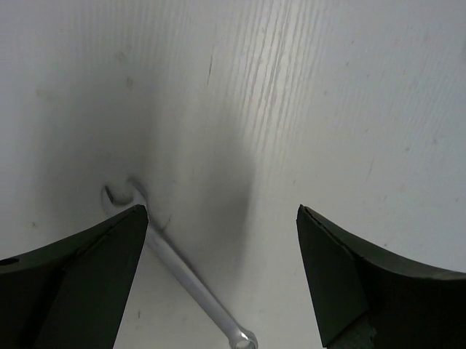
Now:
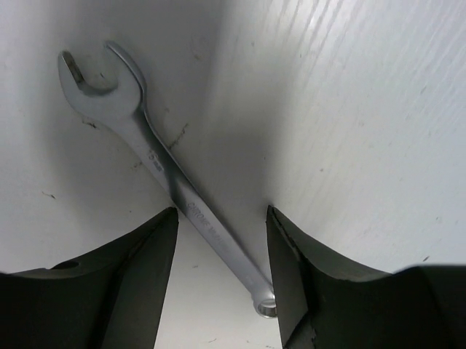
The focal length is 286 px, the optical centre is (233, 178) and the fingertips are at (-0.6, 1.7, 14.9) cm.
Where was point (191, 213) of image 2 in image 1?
[178, 274]
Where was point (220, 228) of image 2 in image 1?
[199, 283]
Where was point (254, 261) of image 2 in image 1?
[227, 310]
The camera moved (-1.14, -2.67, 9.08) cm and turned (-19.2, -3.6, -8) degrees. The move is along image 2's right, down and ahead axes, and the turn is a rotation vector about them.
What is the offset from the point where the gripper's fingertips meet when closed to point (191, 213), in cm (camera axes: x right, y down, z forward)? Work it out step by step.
In image 1: (178, 274)
Lens distortion: small
Without the rotation = (178, 274) rotated by (19.2, 3.6, 8) degrees = (193, 168)
Shift in y = 168 - 213 = -45 px
Pixels from centre = 168 - 178 = -10 px
Depth = (focal length * move down - pixels from centre * move ahead) / shift = (286 * (-2.67) - (-10) * 9.08) / (-45) = (-763.62 - (-90.8)) / (-45) = -672.82 / (-45) = 15.0 cm
Right of the camera = (x - centre x) * depth / focal length = (191 - 233) * 15.0 / 286 = -2.2 cm
Down from the camera = (y - centre y) * depth / focal length = (213 - 178) * 15.0 / 286 = 1.8 cm
From the fingertips = (right, down, depth) - fingertips = (-2.2, 1.8, 15.0) - (-0.6, 1.7, 14.9) = (-1.6, 0.1, 0.1) cm
Would closing now pinch that exact spot? yes
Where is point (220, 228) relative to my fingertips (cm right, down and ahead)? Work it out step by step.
In image 1: (199, 283)
Lens distortion: small
Without the rotation = (199, 283) rotated by (19.2, 3.6, 8) degrees = (212, 179)
Shift in y = 179 - 228 = -49 px
Pixels from centre = 179 - 178 = 1 px
Depth = (focal length * move down - pixels from centre * move ahead) / shift = (286 * (-2.67) - 1 * 9.08) / (-49) = (-763.62 - 9.08) / (-49) = -772.7 / (-49) = 15.8 cm
Right of the camera = (x - centre x) * depth / focal length = (220 - 233) * 15.8 / 286 = -0.7 cm
Down from the camera = (y - centre y) * depth / focal length = (228 - 178) * 15.8 / 286 = 2.8 cm
From the fingertips = (right, down, depth) - fingertips = (-0.7, 2.8, 15.8) - (-0.6, 1.7, 14.9) = (-0.1, 1.1, 0.9) cm
Would closing now pinch that exact spot? maybe
